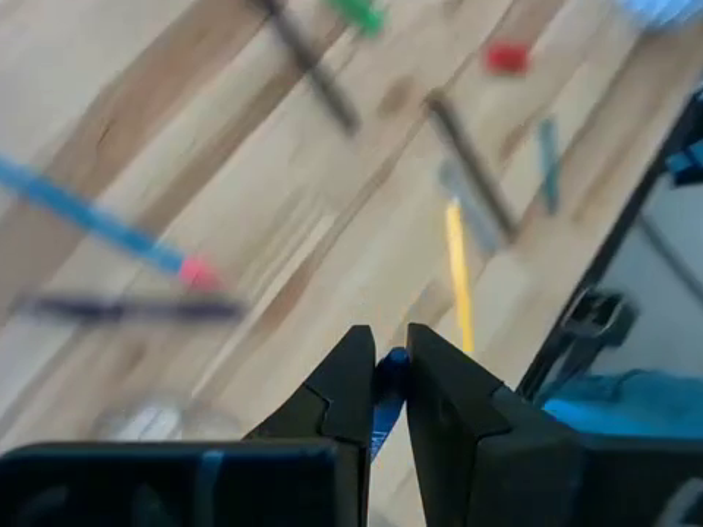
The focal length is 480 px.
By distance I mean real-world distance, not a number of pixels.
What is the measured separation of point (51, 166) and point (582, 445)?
0.339 metres

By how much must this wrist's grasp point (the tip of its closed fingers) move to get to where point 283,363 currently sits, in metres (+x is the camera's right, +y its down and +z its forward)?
(-0.060, 0.055, 0.244)

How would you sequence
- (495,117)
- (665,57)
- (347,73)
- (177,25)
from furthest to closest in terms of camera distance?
(665,57) > (495,117) > (347,73) > (177,25)

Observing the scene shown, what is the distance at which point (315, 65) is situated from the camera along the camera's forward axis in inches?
14.39

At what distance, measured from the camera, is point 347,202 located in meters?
0.375

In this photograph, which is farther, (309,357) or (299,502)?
(309,357)

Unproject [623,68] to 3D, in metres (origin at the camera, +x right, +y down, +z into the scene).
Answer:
(0.284, -0.204, 0.494)

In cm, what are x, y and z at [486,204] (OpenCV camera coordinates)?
(12.1, -5.3, 42.5)

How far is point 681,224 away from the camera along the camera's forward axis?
1929 millimetres

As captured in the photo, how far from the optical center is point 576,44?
1.540 ft

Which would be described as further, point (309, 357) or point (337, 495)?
point (309, 357)

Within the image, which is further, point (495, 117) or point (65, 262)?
point (495, 117)

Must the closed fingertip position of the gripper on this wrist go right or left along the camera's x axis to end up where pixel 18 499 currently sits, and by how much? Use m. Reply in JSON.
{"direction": "left", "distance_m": 0.034}

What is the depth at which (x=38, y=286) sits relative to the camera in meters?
0.294

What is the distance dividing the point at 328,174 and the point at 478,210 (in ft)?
0.465

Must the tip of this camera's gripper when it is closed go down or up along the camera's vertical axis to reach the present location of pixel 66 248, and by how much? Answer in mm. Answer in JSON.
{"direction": "up", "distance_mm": 30}

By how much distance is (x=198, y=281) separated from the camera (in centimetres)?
33.0

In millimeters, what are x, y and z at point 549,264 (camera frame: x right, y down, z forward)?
(190, 1, 453)

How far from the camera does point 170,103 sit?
0.325 meters

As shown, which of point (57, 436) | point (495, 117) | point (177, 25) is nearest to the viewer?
point (57, 436)

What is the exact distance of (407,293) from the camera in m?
0.394

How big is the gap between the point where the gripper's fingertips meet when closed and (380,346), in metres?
0.279

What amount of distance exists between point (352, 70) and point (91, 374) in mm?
291

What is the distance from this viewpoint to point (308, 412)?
66 mm

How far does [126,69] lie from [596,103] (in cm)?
43.2

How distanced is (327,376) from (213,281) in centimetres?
27.3

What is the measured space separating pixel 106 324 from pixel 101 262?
0.040 metres
